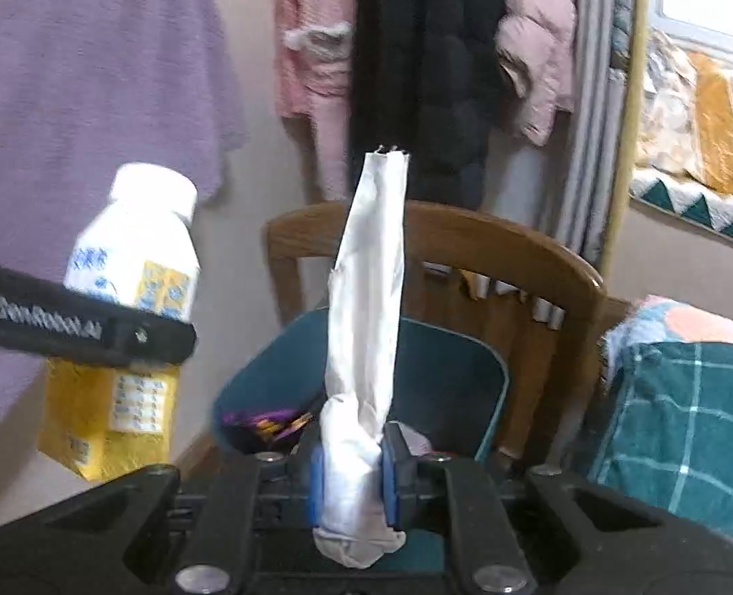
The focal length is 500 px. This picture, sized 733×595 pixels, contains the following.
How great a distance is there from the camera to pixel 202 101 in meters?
0.71

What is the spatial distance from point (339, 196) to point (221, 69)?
22.42 inches

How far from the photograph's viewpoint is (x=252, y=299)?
1.30 meters

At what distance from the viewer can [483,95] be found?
96.8 centimetres

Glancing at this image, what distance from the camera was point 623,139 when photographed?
1148mm

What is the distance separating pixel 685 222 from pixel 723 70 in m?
0.65

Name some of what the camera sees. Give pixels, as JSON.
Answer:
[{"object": "bottle", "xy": [139, 245]}]

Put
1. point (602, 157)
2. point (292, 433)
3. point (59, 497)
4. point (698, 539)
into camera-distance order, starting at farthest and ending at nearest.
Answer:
point (602, 157)
point (59, 497)
point (292, 433)
point (698, 539)

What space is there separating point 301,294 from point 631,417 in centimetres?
47.6

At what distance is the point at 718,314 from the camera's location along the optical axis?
137.0 cm

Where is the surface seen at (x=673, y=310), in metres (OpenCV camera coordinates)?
(0.590, 0.020, 0.836)

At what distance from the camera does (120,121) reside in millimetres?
624

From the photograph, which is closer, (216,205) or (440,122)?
(440,122)

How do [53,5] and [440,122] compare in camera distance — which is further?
[440,122]

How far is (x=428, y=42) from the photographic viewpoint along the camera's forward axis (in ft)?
2.74

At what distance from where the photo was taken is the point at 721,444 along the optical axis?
0.46 metres

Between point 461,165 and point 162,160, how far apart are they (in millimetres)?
537

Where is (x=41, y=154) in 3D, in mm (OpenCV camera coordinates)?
(-414, -188, 528)
